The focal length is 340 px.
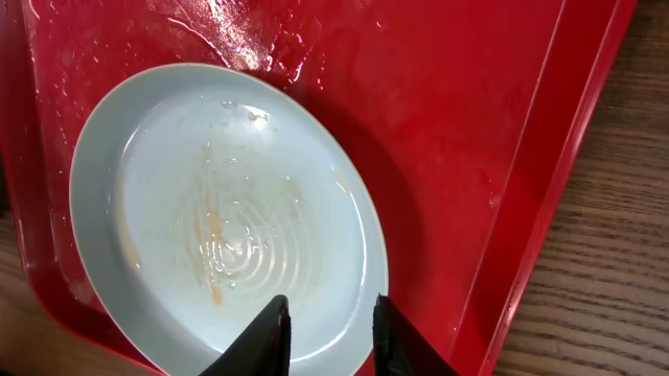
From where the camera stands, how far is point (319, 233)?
6.55 inches

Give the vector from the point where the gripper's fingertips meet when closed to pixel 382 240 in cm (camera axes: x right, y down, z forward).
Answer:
(2.2, -1.1, 5.5)

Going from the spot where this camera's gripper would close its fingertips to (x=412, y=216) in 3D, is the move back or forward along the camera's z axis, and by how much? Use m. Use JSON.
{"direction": "forward", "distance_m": 0.058}

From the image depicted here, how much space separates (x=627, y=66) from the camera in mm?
116

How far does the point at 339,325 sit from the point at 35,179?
223 mm

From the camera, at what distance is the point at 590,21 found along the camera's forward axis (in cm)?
11.3

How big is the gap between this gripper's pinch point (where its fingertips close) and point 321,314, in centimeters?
9.0

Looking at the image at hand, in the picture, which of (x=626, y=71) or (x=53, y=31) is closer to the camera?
(x=626, y=71)

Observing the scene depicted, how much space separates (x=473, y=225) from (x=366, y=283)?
5.6 centimetres

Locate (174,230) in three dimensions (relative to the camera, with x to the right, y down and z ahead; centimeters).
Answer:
(-9.2, 2.6, 19.8)

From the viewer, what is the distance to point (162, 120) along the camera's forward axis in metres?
0.181

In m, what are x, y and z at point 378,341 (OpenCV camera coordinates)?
(0.012, 0.038, 0.084)

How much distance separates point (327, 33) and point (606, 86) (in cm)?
10.7

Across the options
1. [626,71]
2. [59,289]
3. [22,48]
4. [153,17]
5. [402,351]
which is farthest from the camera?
[59,289]

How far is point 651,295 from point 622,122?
0.226 feet

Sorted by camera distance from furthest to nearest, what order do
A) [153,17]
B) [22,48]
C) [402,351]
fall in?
[22,48] → [153,17] → [402,351]

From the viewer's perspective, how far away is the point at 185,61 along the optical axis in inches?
6.75

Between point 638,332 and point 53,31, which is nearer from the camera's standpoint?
point 638,332

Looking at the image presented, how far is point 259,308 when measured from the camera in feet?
0.626

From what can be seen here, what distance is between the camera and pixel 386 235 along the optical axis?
0.159 meters

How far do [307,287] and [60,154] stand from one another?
0.607 ft

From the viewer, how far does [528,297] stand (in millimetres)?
147

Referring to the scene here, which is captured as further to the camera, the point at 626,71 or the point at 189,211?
the point at 189,211

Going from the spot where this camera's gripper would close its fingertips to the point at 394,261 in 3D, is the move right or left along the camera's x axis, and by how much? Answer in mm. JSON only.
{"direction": "right", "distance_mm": 30}

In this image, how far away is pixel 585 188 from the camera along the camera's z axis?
13.0cm

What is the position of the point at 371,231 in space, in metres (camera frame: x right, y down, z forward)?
(0.018, 0.020, 0.155)
